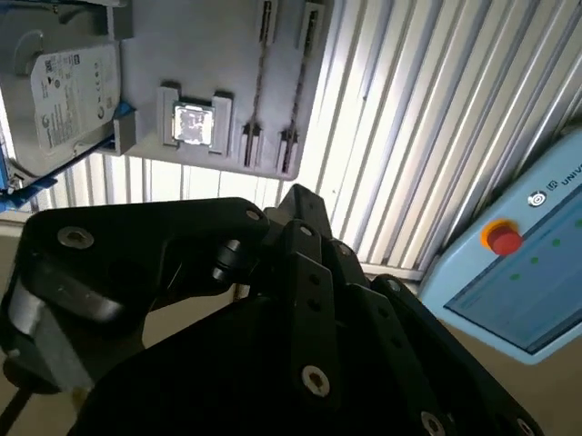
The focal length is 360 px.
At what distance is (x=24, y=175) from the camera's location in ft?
0.71

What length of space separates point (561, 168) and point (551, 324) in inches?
8.73

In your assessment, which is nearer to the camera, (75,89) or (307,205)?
(307,205)

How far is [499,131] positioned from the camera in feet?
1.15

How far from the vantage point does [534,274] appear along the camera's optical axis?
1.319 feet

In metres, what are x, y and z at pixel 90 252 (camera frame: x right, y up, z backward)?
(-0.040, -0.007, -0.071)

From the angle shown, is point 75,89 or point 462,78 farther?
point 462,78

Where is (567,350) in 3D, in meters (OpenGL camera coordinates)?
(0.386, -0.185, -0.495)

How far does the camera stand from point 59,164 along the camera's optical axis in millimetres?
245

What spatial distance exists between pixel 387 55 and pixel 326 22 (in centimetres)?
6.4

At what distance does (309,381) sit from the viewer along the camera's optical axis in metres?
0.06

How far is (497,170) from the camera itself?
0.37m

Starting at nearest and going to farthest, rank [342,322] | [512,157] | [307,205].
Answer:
[342,322] → [307,205] → [512,157]

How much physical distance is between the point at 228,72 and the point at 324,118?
9.7 cm

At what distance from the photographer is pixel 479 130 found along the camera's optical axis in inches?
13.80

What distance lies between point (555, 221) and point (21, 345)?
1.448 ft

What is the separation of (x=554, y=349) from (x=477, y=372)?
1.646ft

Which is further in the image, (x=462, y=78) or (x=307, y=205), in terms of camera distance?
(x=462, y=78)

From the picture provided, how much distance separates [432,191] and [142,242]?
14.08 inches

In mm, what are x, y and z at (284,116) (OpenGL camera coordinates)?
(-6, 93, -333)

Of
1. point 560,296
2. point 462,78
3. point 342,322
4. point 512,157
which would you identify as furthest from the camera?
point 560,296

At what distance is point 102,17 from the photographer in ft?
0.87

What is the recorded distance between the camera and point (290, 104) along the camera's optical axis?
327 mm
